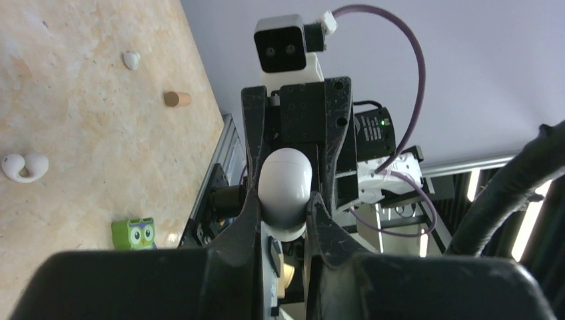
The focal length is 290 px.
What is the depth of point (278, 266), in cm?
100.9
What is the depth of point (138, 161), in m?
0.361
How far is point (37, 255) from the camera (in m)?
0.033
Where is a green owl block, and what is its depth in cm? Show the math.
Position in the image: (132, 231)
Endpoints: (113, 237), (154, 233)
Size in pixels = √((154 − 113)² + (237 − 233)²) = 41 px
Real size ≈ 4.5 cm
Distance = focal length × real size / size in pixels = 290 × 4.5 / 41 = 31.8 cm
